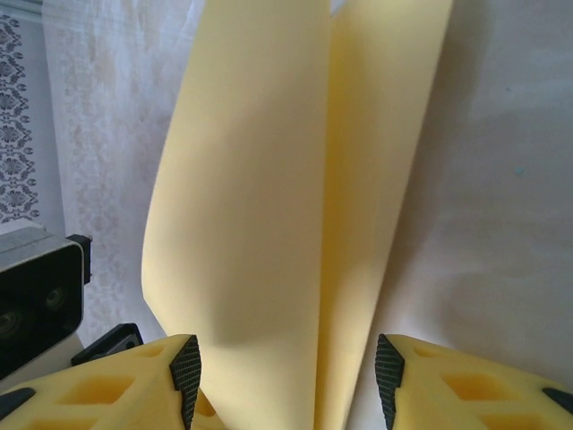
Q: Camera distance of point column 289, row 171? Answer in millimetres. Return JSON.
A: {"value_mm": 114}
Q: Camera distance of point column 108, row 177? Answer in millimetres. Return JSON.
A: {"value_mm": 367}
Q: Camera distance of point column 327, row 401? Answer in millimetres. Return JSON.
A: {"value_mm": 130}
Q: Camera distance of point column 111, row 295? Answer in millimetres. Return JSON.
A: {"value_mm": 407}
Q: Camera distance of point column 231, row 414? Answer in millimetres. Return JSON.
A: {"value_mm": 130}
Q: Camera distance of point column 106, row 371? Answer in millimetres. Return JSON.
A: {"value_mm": 71}
